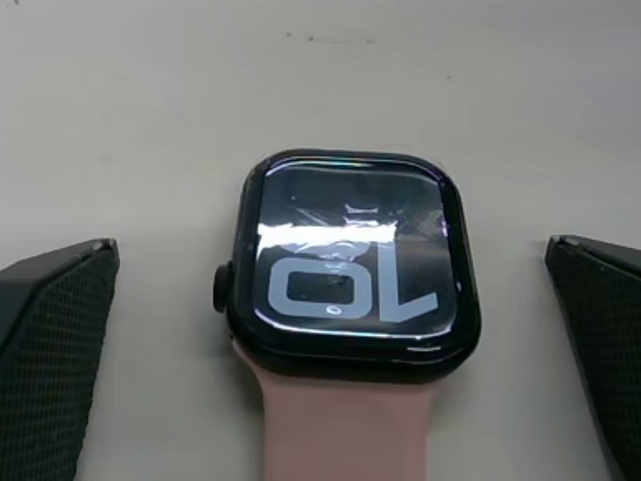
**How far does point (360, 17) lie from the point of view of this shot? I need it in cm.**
Estimated at 13.4 centimetres.

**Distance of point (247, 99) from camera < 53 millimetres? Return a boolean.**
False

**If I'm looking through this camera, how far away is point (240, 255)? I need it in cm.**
Its depth is about 8.9 centimetres.

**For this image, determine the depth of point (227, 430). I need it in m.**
It's 0.089 metres away.

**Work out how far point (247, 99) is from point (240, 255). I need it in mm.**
That's roughly 43 millimetres.

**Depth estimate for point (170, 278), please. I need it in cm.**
About 10.1 centimetres.

